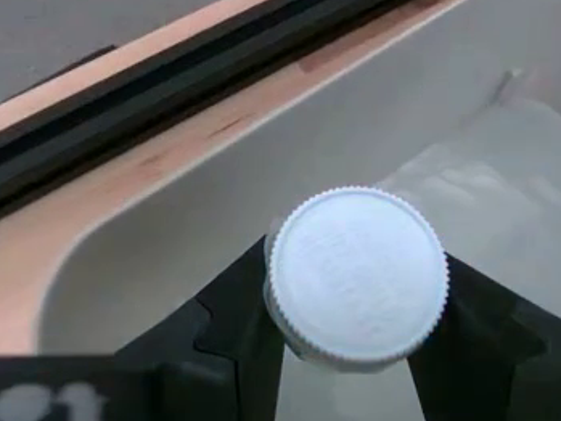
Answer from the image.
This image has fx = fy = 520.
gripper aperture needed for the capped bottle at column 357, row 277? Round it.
roughly 3 cm
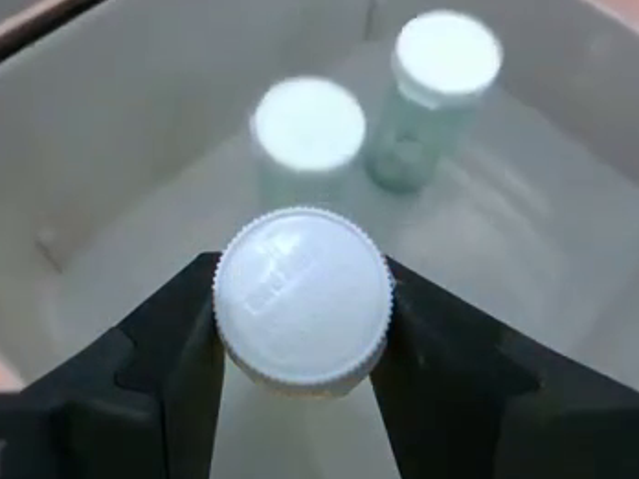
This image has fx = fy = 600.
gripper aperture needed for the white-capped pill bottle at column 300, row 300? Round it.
roughly 3 cm
